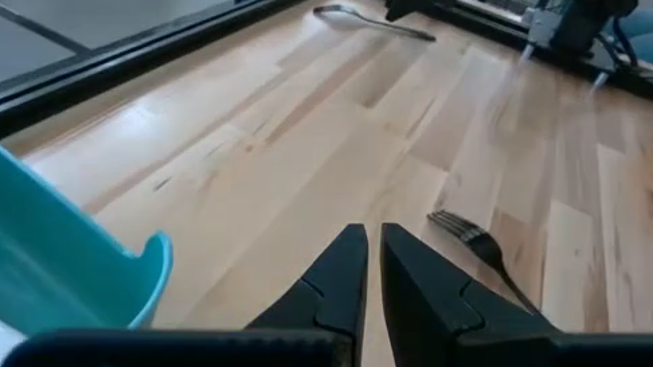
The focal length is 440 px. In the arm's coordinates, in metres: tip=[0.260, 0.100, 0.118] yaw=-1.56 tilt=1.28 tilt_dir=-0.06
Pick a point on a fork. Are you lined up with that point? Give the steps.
Fork: pixel (470, 233)
Where the gripper would land if it went straight down: below the picture
Error right in the picture ≈ 0.110 m
Error up in the picture ≈ 0.141 m
Picture right, in the arm's axes = (cos(yaw), sin(yaw)) = (cos(-1.56), sin(-1.56)) = (0.011, -1.000)
Picture up, in the arm's axes = (-sin(yaw), cos(yaw)) = (1.000, 0.011)
Move = error right · picture right + error up · picture up = 0.110 · (0.011, -1.000) + 0.141 · (1.000, 0.011) = (0.142, -0.108) m
Goal = tip + move = (0.260, 0.100) + (0.142, -0.108) = (0.402, -0.008) m
Length of the move = √(0.142² + (-0.108)²) = 0.178 m
Lined up (within 0.02 m)? 0.178 ≥ 0.02, so no
